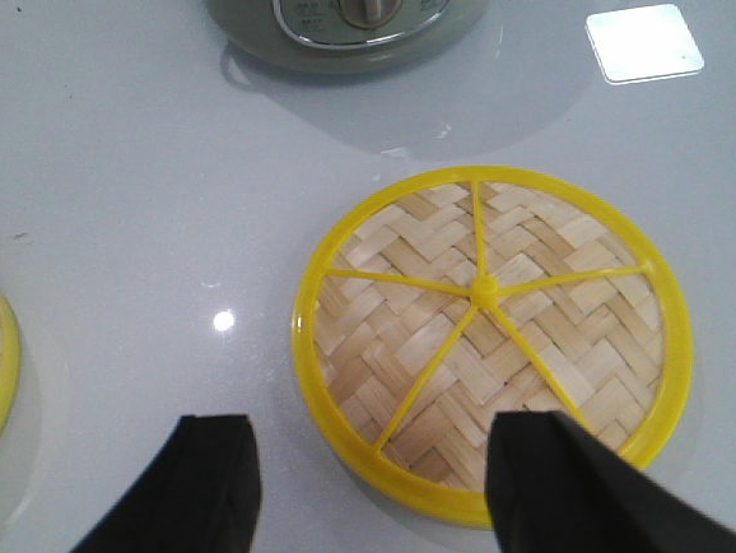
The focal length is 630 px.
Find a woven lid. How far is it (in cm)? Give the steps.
Pixel: (478, 292)
Endpoints: (309, 405), (667, 268)
Span in the image = √((667 - 309)² + (405 - 268)²) = 383 px
Real span ≈ 21.6 cm
Depth = focal length · real span / span in the image = 630 · 21.6 / 383 = 35.5 cm
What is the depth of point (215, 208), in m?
0.440
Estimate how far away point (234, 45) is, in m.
0.524
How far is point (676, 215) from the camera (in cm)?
39.9
